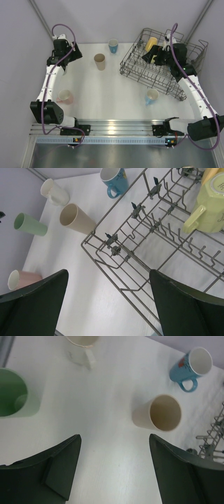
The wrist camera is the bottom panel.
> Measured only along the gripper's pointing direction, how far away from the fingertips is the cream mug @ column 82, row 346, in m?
0.223
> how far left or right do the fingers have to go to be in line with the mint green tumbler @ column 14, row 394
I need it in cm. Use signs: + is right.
-23.9
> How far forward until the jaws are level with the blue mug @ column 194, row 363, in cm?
32.6
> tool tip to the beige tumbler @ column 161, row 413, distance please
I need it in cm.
26.5
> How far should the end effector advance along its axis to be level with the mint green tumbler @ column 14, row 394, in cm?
17.0
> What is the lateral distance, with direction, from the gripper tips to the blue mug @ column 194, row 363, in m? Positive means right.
0.247
